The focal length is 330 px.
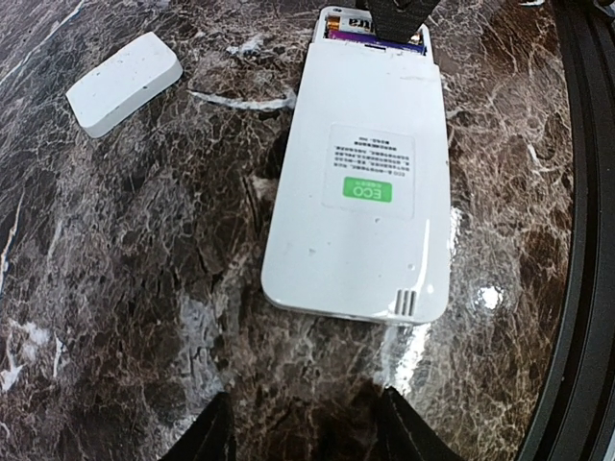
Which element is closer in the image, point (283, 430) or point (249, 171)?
point (283, 430)

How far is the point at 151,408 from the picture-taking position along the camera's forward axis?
9.5 cm

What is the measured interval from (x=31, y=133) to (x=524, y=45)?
286mm

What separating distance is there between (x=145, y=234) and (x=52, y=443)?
0.099 metres

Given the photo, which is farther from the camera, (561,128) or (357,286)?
(561,128)

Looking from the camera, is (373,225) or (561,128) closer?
(373,225)

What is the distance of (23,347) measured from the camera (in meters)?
0.100

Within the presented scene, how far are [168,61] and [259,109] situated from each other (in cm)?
5.0

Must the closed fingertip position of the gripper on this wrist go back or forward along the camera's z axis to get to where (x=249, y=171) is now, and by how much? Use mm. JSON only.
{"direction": "forward", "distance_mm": 27}

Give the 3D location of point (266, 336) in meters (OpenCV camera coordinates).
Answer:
(-0.011, 0.034, 0.103)

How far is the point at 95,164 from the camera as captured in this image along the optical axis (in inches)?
4.85

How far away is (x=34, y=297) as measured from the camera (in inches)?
4.19

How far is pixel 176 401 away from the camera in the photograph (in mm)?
96

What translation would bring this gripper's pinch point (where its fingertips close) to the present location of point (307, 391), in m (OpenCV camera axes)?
(0.000, -0.003, 0.005)

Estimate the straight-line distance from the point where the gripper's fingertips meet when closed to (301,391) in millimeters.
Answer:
6

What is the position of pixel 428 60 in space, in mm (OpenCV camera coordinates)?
(53, -70, 116)

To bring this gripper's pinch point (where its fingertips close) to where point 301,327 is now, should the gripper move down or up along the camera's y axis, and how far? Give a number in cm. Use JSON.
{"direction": "up", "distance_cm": 2.3}

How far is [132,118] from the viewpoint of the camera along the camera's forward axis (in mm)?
129

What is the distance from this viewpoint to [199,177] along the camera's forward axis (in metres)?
0.120

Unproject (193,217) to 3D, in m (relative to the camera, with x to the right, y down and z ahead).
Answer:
(-0.038, -0.005, 0.115)

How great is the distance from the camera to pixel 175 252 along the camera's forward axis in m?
0.111

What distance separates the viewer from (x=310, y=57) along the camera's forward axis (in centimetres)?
11.6

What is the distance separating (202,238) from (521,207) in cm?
12.6

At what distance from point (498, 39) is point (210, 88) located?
16.1 cm

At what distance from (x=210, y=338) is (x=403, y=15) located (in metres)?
0.142
